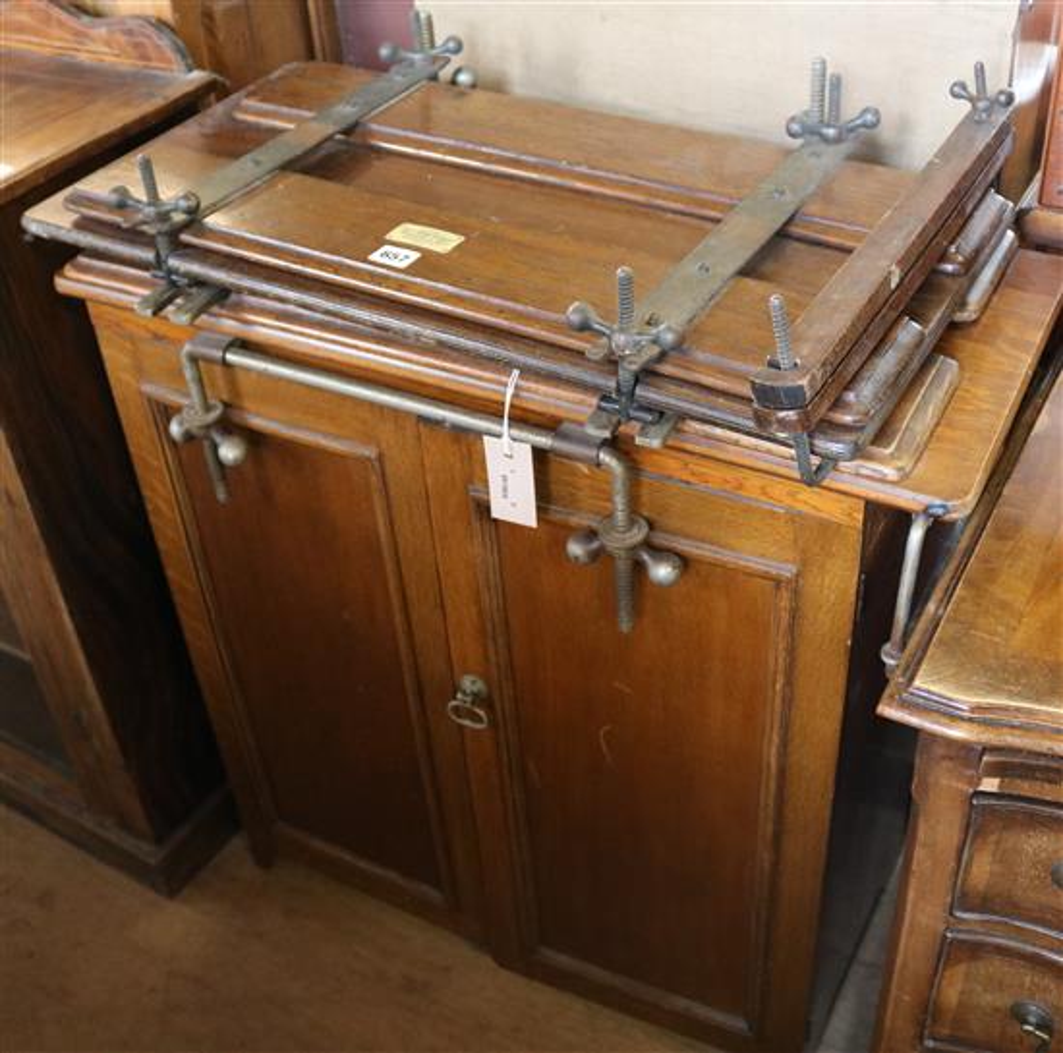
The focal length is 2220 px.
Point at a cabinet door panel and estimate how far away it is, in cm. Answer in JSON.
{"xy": [656, 742], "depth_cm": 195.9}
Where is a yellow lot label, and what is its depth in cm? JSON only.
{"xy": [426, 236], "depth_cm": 181.2}
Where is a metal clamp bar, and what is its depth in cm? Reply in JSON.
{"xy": [557, 443], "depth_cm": 172.8}
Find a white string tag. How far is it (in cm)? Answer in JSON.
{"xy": [511, 470], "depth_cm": 180.0}
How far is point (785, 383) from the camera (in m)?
1.571
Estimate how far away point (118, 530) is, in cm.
221.8
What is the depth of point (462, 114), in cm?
201.0
